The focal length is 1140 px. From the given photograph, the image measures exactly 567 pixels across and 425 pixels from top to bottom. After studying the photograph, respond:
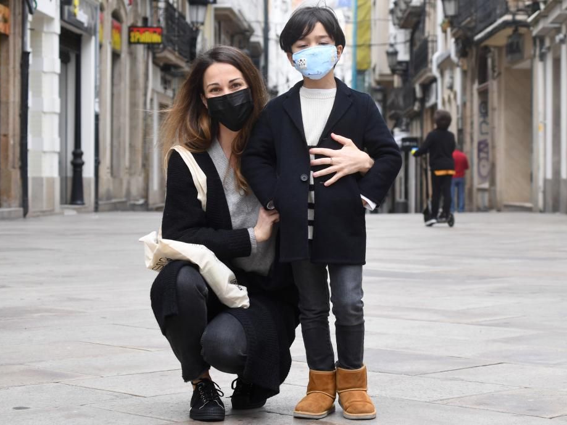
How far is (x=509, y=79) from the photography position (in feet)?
97.3

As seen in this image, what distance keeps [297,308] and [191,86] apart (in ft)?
2.93

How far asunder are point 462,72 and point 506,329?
30.0 meters

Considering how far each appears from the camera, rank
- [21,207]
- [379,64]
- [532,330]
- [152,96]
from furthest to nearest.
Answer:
[379,64] > [152,96] > [21,207] > [532,330]

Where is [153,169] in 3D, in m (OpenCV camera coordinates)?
(-3.69, -1.21, 32.53)

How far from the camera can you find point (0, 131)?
18527 mm

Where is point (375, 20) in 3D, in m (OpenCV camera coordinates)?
(4.86, -10.17, 60.45)

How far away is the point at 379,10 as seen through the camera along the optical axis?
194 feet

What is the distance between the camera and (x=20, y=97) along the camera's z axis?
19.1 m

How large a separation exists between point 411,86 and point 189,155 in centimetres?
4294

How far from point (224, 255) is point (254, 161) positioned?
336 millimetres

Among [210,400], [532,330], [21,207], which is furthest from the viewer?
[21,207]

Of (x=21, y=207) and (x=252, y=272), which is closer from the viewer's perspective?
(x=252, y=272)

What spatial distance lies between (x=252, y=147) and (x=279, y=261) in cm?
40

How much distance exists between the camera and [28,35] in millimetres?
19264

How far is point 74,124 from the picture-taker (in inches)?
931

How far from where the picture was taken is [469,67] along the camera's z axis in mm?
33982

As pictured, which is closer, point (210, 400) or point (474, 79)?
point (210, 400)

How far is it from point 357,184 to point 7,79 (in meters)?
15.7

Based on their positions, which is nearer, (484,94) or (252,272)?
(252,272)

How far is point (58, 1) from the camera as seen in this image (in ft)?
70.4

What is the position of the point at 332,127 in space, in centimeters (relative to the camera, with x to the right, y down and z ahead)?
(17, -29, 389)

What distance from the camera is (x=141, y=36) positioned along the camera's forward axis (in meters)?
27.8
